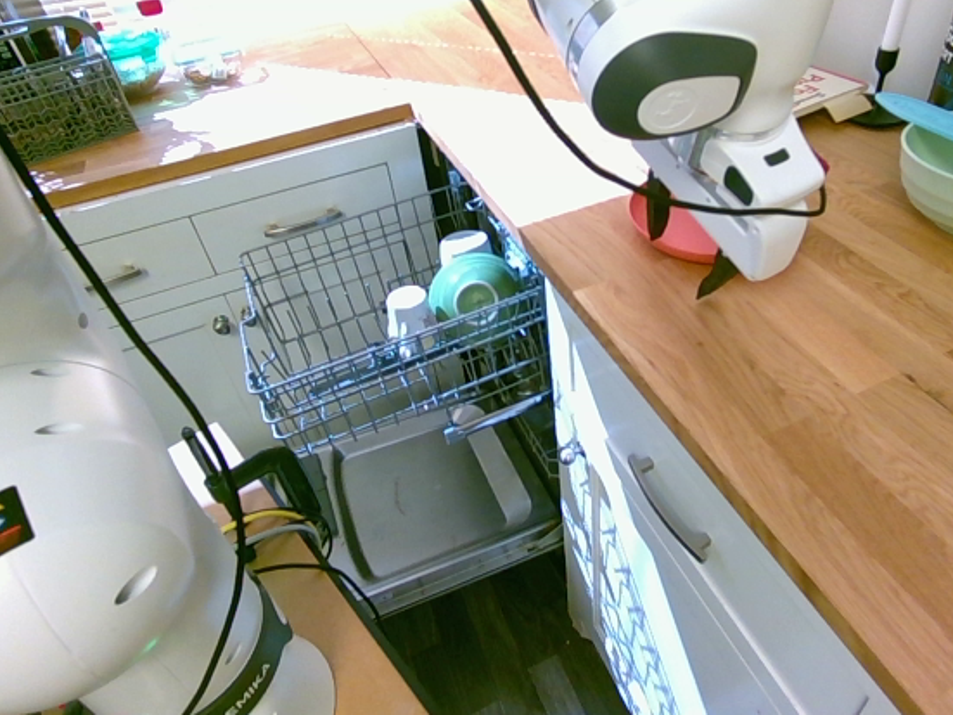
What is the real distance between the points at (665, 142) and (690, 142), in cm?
8.5
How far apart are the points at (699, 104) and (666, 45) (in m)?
0.049
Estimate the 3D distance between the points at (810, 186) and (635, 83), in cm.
17.7
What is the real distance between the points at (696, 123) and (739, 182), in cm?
7.9
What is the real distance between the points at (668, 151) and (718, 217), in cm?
8.0
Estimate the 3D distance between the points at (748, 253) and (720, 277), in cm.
7.2
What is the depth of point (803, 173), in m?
0.506
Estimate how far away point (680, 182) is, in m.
0.610
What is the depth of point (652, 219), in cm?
69.8
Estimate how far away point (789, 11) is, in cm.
42.0
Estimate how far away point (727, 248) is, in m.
0.583
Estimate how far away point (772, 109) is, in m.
0.488
